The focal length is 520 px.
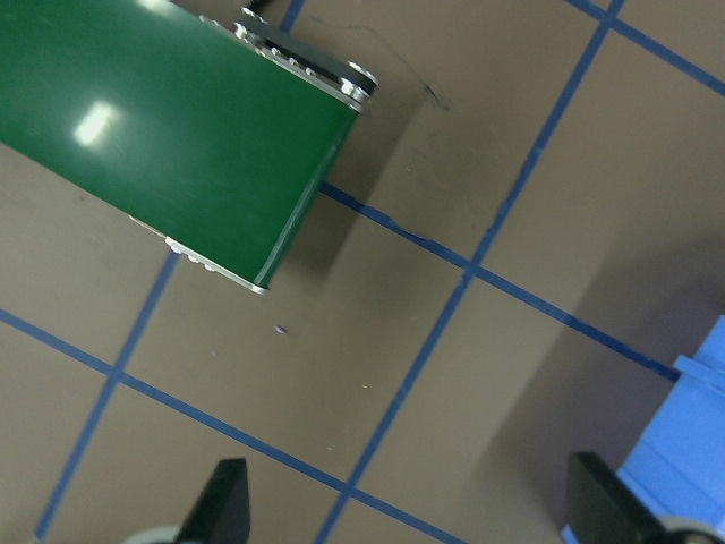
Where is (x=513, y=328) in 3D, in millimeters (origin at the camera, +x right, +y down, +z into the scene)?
(134, 52, 478)

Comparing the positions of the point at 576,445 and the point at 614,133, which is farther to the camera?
the point at 576,445

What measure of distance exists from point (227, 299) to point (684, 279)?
1.362 ft

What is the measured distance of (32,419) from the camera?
19.07 inches

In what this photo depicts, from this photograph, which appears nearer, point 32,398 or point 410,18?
point 410,18

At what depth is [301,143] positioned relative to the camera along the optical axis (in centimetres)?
38.9

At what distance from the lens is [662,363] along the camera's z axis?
0.484m

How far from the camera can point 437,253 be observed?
46.9 centimetres

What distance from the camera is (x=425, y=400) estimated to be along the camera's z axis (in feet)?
1.595

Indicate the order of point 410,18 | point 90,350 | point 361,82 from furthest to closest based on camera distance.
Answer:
point 90,350 → point 410,18 → point 361,82

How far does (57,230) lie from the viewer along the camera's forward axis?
46.3 cm

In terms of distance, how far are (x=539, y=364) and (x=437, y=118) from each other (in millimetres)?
241

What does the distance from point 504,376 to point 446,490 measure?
123mm

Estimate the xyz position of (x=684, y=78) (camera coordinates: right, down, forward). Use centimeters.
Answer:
(27.6, -16.7, 45.2)

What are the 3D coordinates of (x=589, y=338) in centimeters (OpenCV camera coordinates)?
(20.4, 6.1, 48.0)

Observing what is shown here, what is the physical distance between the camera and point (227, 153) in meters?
0.389

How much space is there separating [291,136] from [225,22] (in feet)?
0.454

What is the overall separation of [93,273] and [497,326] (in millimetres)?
367

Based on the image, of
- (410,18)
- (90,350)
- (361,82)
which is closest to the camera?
(361,82)

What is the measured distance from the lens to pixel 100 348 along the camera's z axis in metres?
0.477

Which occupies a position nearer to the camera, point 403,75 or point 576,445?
point 403,75

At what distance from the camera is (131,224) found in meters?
0.463

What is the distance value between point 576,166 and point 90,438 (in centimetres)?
50.8
